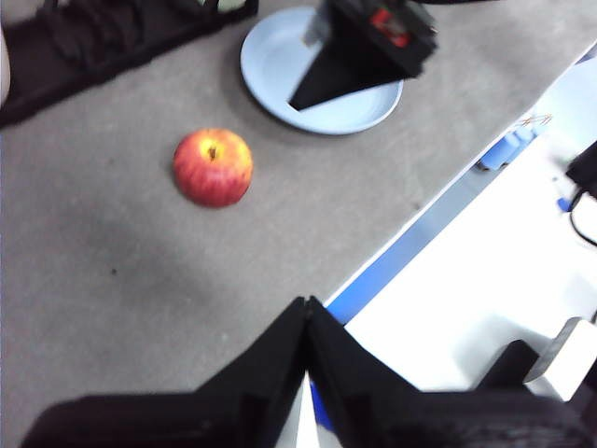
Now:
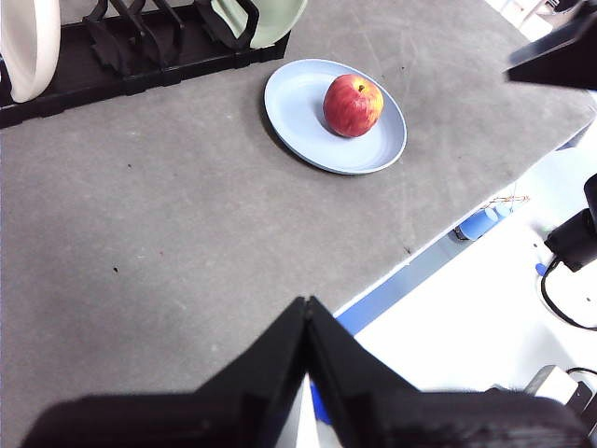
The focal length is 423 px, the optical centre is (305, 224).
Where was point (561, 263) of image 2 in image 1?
[585, 194]
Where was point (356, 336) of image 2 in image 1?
[369, 304]
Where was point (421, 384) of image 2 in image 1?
[441, 344]
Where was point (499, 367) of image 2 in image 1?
[524, 315]
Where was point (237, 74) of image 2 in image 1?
[210, 41]
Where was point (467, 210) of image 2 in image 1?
[477, 152]
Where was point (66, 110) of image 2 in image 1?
[38, 112]
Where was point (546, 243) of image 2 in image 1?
[568, 173]
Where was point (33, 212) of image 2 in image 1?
[22, 226]
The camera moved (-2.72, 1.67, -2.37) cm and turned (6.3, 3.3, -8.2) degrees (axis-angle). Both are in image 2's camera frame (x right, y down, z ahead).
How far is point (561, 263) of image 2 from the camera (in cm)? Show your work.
In image 1: (585, 194)
Lens distortion: small
Corrected for the turn = (585, 194) rotated by (-6.3, -3.3, 8.2) degrees = (550, 278)
Disparity in y = 278 - 263 = 15 px
Pixels from centre = 278 - 224 = 54 px
Depth = (focal length × move down - pixels from centre × move ahead) / disparity = (423 × 1.67 - 54 × (-2.37)) / 15 = (706.41 - (-127.98)) / 15 = 834.39 / 15 = 55.6 cm
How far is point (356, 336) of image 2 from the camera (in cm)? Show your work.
In image 1: (369, 304)
Lens distortion: small
Corrected for the turn = (369, 304) rotated by (-6.3, -3.3, 8.2) degrees = (330, 359)
Disparity in x = 330 - 356 = -26 px
Pixels from centre = 330 - 305 = 25 px
Depth = (focal length × move right - pixels from centre × move ahead) / disparity = (423 × (-2.72) - 25 × (-2.37)) / (-26) = (-1150.56 - (-59.25)) / (-26) = -1091.31 / (-26) = 42.0 cm
